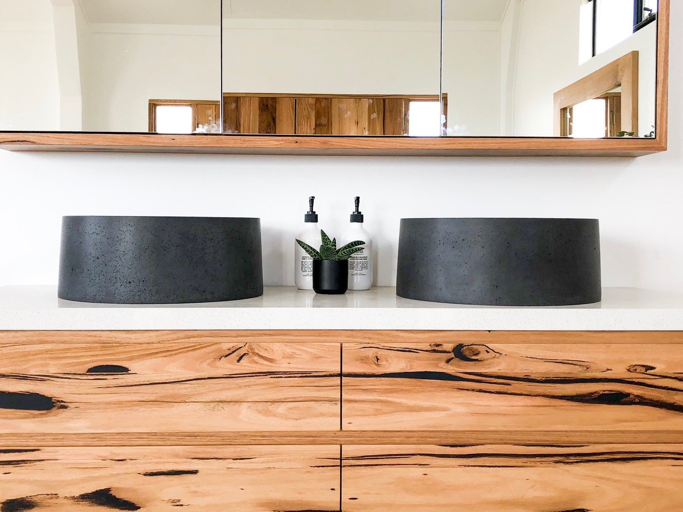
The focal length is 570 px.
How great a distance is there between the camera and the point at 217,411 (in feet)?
3.16

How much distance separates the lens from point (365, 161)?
136 centimetres

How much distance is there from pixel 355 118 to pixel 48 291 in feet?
2.49

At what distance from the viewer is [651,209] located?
139cm

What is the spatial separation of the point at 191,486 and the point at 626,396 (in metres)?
0.77

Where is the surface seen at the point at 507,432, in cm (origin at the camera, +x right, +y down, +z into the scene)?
(29, 31, 100)

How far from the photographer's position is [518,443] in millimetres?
1005

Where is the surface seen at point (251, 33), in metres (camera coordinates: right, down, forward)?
(-0.20, -0.49, 1.24)

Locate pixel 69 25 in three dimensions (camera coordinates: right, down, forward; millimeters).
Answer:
(-598, -506, 1232)

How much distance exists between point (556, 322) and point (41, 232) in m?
1.14

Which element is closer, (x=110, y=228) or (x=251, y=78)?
(x=110, y=228)

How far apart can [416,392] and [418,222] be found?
34cm

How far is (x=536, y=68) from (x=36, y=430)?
1.24 m

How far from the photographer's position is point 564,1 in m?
1.28

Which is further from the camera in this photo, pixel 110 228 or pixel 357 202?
pixel 357 202

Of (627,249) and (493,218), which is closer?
(493,218)

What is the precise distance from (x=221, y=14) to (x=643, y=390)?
1.12 metres

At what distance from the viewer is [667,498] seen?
40.1 inches

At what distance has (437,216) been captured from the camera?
139 cm

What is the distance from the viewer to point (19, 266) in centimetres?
132

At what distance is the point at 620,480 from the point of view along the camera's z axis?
1.01 meters
